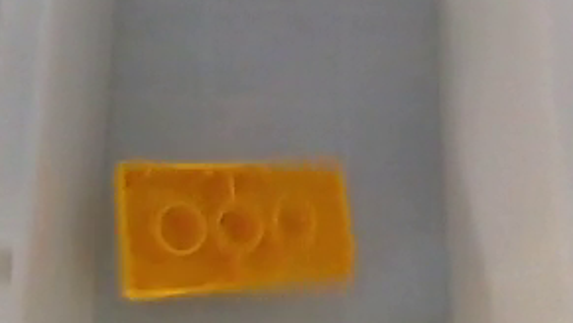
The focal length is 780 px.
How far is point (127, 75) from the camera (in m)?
0.23
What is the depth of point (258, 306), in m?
0.22
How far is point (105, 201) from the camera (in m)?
0.22
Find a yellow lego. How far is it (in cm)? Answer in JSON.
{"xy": [205, 227], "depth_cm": 19.4}
